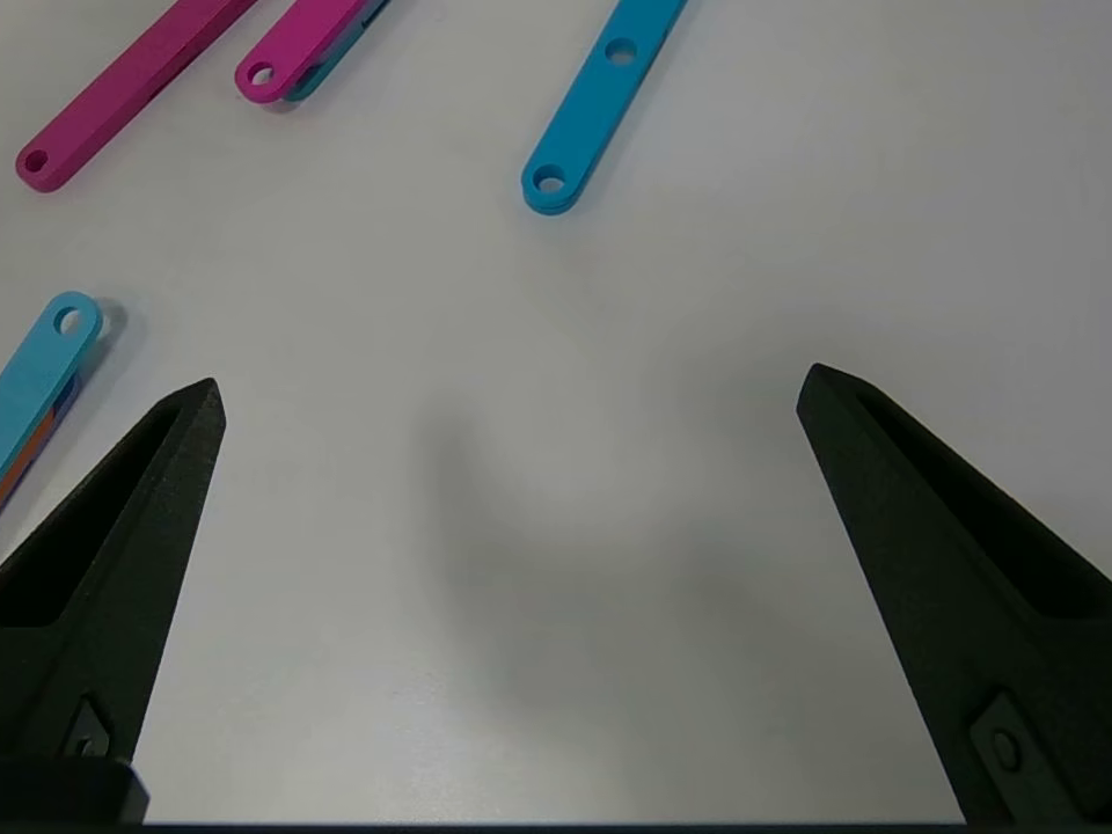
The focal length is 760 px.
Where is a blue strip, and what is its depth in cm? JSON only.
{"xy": [605, 88], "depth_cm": 23.3}
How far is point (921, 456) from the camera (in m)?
0.099
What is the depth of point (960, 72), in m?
0.223
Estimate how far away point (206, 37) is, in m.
0.270
